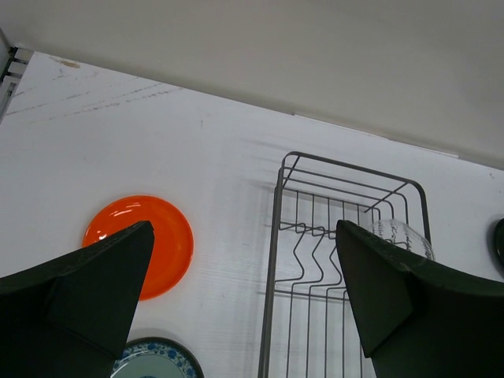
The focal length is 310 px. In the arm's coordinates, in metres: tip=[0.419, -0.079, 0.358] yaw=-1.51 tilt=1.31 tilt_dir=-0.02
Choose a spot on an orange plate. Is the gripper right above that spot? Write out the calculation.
Orange plate: at (172, 252)
Spot straight below the gripper: (183, 293)
Gap right in the image ≈ -0.021 m
Gap up in the image ≈ 0.058 m
Image right, in the arm's axes = (cos(yaw), sin(yaw)) = (cos(-1.51), sin(-1.51)) = (0.061, -0.998)
Image up, in the arm's axes = (-sin(yaw), cos(yaw)) = (0.998, 0.061)
Move = gap right × image right + gap up × image up = -0.021 × (0.061, -0.998) + 0.058 × (0.998, 0.061) = (0.057, 0.024) m
New position = tip + move = (0.419, -0.079) + (0.057, 0.024) = (0.476, -0.055) m
Length of the move = √(0.057² + 0.024²) = 0.062 m
Lined up (within 0.02 m)? 0.062 ≥ 0.02, so no
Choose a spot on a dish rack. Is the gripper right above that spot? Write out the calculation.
Dish rack: at (310, 338)
Spot straight below the gripper: (183, 293)
Gap right in the image ≈ 0.201 m
Gap up in the image ≈ -0.062 m
Image right, in the arm's axes = (cos(yaw), sin(yaw)) = (cos(-1.51), sin(-1.51)) = (0.061, -0.998)
Image up, in the arm's axes = (-sin(yaw), cos(yaw)) = (0.998, 0.061)
Move = gap right × image right + gap up × image up = 0.201 × (0.061, -0.998) + (-0.062) × (0.998, 0.061) = (-0.050, -0.204) m
New position = tip + move = (0.419, -0.079) + (-0.050, -0.204) = (0.369, -0.283) m
Length of the move = √((-0.050)² + (-0.204)²) = 0.210 m
Lined up (within 0.02 m)? 0.210 ≥ 0.02, so no
